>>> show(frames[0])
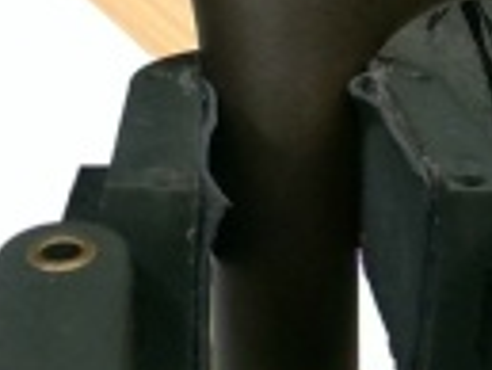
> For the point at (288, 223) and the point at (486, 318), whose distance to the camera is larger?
That would be the point at (288, 223).
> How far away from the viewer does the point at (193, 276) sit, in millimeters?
Estimated at 78 mm.
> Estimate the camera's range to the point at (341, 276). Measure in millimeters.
Around 103 mm.
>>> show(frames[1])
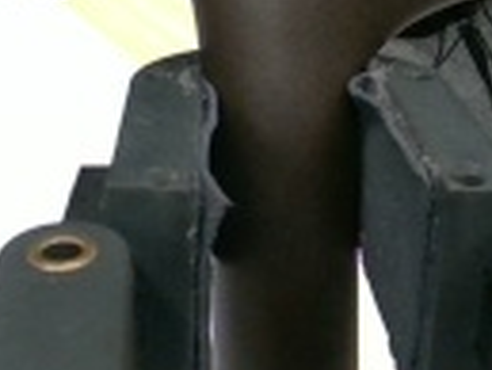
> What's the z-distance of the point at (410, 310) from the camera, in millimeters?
About 81 mm.
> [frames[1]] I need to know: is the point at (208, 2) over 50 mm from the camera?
Yes.
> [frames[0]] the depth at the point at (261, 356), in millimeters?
It's roughly 105 mm from the lens.
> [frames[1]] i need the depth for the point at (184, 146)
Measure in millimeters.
Maybe 82 mm.
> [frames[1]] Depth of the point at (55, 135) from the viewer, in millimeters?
Maybe 386 mm.
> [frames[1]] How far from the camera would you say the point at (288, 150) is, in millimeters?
I'd estimate 96 mm.
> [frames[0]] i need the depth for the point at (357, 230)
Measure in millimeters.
The depth is 102 mm.
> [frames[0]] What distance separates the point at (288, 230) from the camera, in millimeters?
That's 100 mm.
